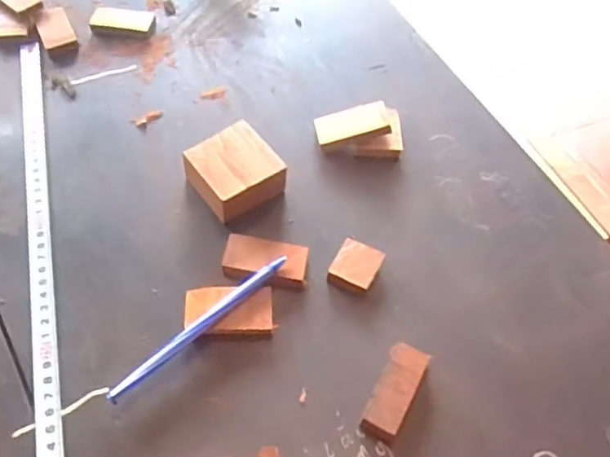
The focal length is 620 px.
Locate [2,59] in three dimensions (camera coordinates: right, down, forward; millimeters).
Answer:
(-263, -148, 518)

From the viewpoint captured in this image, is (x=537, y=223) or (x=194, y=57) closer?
(x=537, y=223)

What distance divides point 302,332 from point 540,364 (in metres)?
0.145

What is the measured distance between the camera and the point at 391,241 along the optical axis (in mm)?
438

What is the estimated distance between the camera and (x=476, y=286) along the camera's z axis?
0.424 meters

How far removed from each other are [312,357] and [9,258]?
215 millimetres

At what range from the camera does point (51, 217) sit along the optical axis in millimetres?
428

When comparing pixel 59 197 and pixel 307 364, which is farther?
pixel 59 197

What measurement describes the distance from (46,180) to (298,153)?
0.626 feet

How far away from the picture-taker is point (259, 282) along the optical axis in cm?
39.4

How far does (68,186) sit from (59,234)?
1.63 inches

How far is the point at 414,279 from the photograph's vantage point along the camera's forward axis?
0.422 meters

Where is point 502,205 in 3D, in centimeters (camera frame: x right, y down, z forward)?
(14.0, -1.6, 46.2)

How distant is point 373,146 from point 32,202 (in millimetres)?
256

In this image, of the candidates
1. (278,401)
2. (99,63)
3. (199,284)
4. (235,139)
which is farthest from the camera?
(99,63)

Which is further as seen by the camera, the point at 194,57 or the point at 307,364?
the point at 194,57

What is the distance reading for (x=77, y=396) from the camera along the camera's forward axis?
1.176 feet

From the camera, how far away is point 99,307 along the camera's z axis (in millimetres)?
393

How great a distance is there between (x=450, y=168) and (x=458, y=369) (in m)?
0.163

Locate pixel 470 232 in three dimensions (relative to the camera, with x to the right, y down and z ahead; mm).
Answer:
(114, 3, 446)

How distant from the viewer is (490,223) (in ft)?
1.479

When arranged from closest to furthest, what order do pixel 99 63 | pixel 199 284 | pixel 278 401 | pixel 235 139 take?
pixel 278 401, pixel 199 284, pixel 235 139, pixel 99 63

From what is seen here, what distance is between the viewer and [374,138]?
0.476 m
